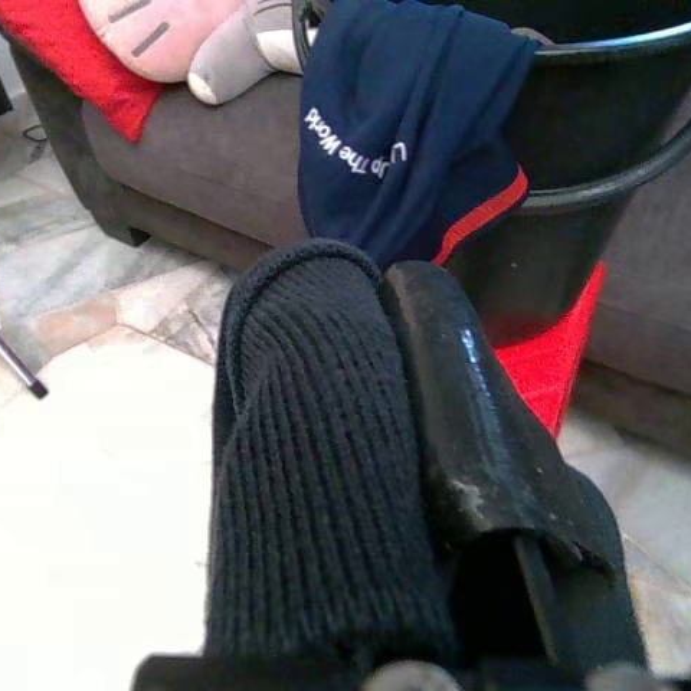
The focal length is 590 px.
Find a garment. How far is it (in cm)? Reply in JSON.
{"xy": [411, 82], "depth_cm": 33.2}
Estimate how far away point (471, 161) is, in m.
0.360
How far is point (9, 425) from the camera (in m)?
1.064
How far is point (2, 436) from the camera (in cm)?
104.6
